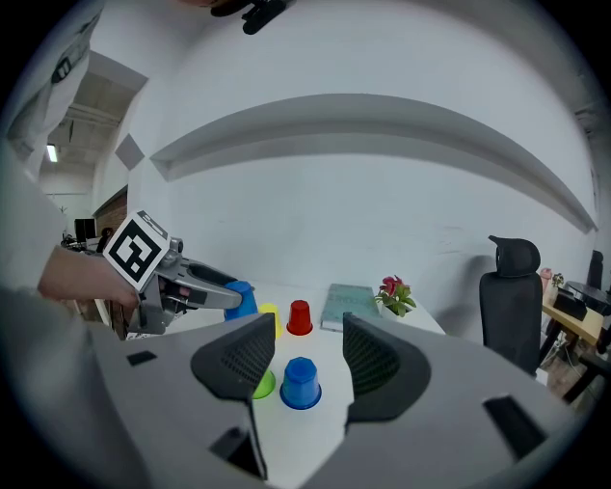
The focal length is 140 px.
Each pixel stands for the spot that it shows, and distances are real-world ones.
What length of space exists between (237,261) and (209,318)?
34.8 cm

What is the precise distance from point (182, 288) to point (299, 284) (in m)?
0.518

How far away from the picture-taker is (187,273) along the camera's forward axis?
17.1cm

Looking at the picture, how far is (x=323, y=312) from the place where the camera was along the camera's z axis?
0.401 m

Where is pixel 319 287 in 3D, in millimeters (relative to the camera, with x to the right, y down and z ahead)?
(60, 188, 618)

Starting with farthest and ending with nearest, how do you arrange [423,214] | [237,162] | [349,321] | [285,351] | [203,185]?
[203,185] → [237,162] → [423,214] → [285,351] → [349,321]

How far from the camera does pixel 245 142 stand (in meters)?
0.593

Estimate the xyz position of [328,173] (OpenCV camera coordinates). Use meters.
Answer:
(0.088, -0.281, 0.537)

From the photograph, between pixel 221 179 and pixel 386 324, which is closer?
pixel 386 324

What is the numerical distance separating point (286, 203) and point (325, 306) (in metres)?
0.419

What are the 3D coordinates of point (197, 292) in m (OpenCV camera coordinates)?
(-0.137, 0.061, 0.157)

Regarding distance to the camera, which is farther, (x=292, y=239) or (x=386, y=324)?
(x=292, y=239)

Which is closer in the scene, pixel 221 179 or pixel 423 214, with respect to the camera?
pixel 423 214

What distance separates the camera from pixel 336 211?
1.816 feet

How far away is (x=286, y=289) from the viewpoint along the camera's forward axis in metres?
0.607

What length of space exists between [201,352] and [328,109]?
0.679 meters

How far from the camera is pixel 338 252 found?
57.6cm

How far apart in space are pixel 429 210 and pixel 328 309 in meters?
0.538

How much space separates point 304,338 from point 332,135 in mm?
714

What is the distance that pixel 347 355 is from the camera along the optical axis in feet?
0.316

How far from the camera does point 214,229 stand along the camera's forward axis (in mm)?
702

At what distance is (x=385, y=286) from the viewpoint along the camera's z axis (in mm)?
376

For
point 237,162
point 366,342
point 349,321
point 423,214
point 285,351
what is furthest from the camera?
point 237,162
